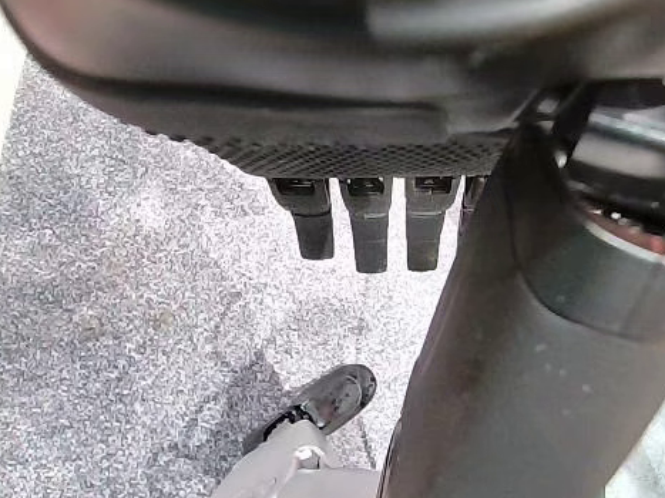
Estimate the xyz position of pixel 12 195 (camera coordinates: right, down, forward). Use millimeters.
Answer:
(-392, -62, 608)

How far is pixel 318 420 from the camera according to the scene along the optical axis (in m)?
0.51

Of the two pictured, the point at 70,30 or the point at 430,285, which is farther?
the point at 430,285

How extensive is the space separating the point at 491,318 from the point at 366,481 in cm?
18.9

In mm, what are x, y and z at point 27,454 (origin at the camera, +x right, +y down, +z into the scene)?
(-338, 232, 510)

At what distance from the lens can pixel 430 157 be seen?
0.09 metres

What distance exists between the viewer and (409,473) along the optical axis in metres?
0.07

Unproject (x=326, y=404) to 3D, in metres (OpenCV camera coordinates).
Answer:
(-0.008, 0.194, 0.521)

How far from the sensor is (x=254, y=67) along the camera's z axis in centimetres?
5.2

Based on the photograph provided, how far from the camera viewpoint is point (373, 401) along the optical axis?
0.56m

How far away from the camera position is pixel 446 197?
140mm

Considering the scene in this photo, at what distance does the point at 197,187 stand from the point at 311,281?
199 mm

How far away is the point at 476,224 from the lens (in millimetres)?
60

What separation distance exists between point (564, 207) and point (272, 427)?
0.52 metres

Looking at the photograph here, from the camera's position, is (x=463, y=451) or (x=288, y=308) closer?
(x=463, y=451)

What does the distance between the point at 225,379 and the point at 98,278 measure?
200 mm

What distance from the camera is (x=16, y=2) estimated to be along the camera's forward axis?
0.178ft

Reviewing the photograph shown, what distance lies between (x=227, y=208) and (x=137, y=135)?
0.15 m

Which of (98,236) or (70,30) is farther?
(98,236)

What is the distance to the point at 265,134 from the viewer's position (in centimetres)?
6.6

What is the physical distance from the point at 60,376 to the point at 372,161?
582mm
